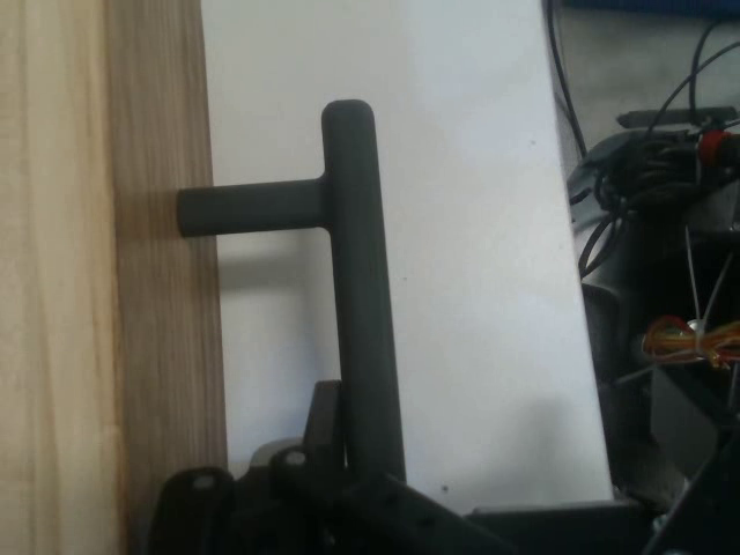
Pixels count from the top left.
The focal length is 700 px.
Prompt: Find the distance between the handle at pixel column 360, row 289 and the camera. If it isn't there, say "null".
Response: about 0.167m

Prompt: Depth estimate for the point at column 340, row 44, please.
Response: about 0.266m

